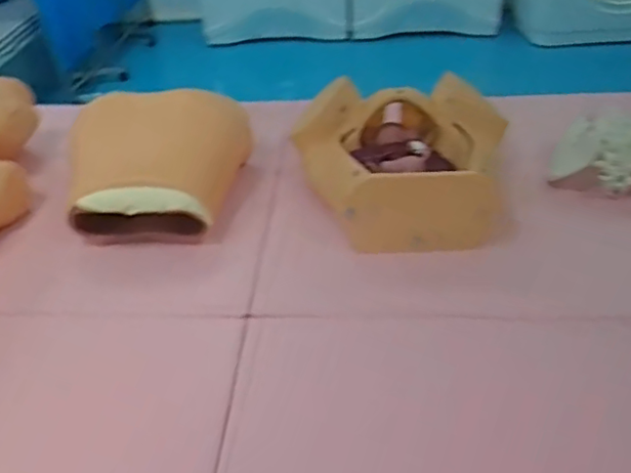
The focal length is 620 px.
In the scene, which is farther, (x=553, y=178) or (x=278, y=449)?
(x=553, y=178)

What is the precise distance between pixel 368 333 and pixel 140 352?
1.137 ft

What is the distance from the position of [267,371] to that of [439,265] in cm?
36.0

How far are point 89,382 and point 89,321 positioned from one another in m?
0.12

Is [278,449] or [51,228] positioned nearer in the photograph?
[278,449]

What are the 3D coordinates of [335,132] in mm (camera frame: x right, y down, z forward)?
(39, -205, 1232)

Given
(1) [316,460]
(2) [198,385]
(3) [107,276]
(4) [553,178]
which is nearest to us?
(1) [316,460]

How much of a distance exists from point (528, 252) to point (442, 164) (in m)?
0.23

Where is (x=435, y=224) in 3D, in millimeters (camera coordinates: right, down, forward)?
(211, -21, 1093)

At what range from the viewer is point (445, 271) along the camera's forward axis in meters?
1.07

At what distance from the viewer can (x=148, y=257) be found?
3.652ft

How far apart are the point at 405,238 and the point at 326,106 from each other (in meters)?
0.33

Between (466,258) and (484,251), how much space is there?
1.35 inches

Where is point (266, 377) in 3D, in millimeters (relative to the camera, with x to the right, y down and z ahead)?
(-70, 204, 904)

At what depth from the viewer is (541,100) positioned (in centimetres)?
160.2

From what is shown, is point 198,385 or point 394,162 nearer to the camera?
point 198,385

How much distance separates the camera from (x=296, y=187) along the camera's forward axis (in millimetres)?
1286

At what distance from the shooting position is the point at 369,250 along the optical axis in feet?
3.72

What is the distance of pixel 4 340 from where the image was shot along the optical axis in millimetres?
954

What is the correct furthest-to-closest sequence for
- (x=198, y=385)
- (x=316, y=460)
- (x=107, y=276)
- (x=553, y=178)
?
(x=553, y=178), (x=107, y=276), (x=198, y=385), (x=316, y=460)

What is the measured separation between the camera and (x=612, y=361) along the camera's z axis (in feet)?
2.97

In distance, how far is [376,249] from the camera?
112.9cm

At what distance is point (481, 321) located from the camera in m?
0.96
